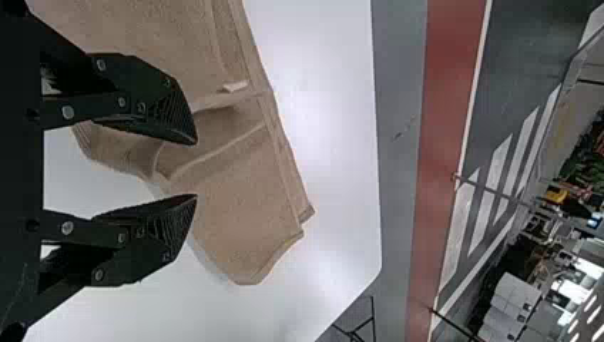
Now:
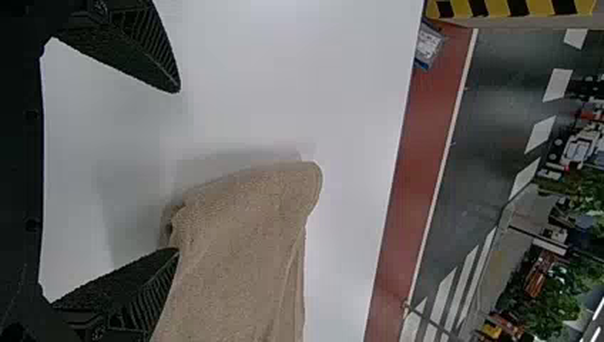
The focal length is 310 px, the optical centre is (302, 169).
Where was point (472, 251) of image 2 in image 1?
[530, 116]
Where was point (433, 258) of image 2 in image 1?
[484, 125]
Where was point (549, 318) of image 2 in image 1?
out of view
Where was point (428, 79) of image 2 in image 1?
out of view
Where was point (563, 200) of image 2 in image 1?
out of view
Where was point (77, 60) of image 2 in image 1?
out of view
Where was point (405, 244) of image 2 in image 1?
[448, 112]
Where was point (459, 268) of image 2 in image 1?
[515, 135]
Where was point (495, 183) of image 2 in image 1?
[559, 27]
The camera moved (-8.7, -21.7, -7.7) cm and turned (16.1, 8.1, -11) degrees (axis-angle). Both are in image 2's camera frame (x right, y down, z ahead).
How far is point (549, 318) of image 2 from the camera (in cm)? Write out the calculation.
Same point in image 1: out of view, so can't triangulate
Depth by eye ~ 846.1 cm
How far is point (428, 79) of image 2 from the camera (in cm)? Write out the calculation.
Same point in image 1: out of view, so can't triangulate
Depth by eye ~ 221.3 cm
